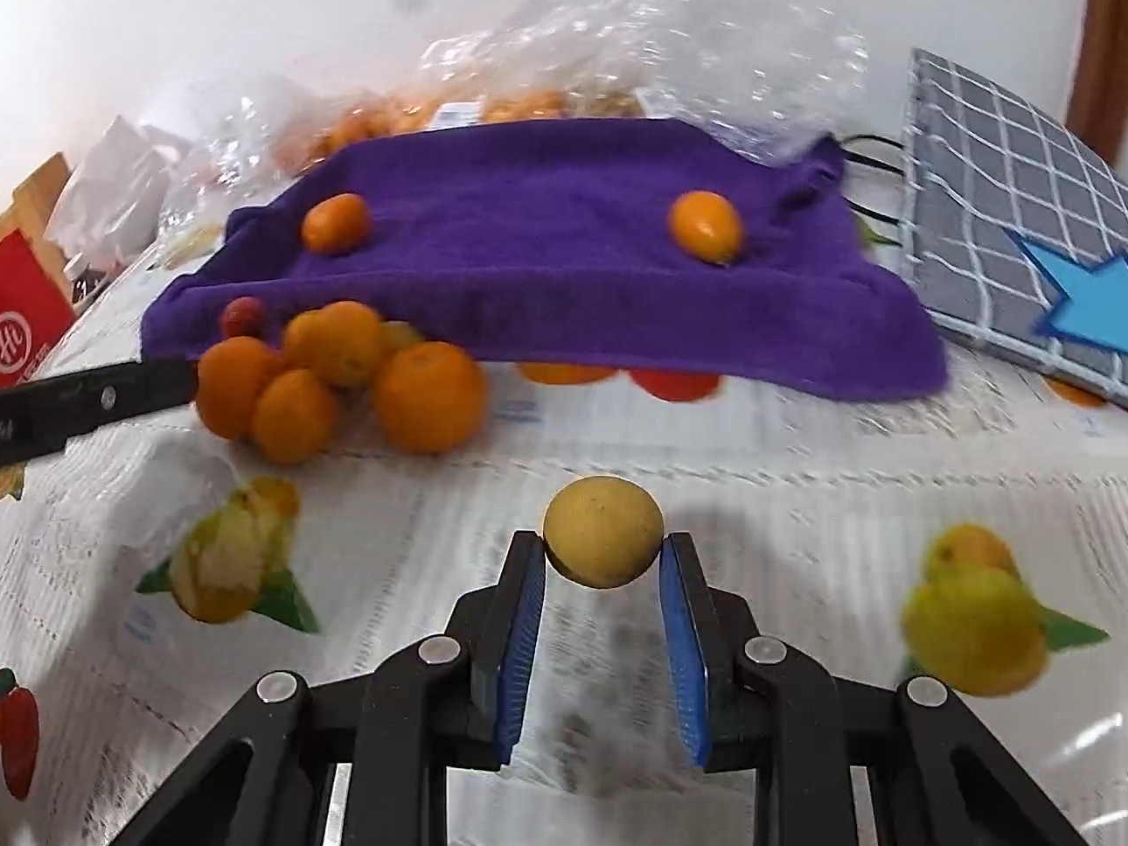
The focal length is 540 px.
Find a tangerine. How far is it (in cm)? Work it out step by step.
Position in the image: (433, 390)
Edges: (378, 418), (485, 377)
Size in the image = sqrt((485 - 378)**2 + (418 - 377)**2) = 115 px
Physical size ~ 3.9 cm
Distance = focal length * physical size / size in the image = 540 * 3.9 / 115 = 18.3 cm
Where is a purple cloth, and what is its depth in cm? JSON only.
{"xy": [515, 241], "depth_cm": 27.4}
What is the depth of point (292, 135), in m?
0.380
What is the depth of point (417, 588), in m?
0.147
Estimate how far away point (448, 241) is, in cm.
28.2
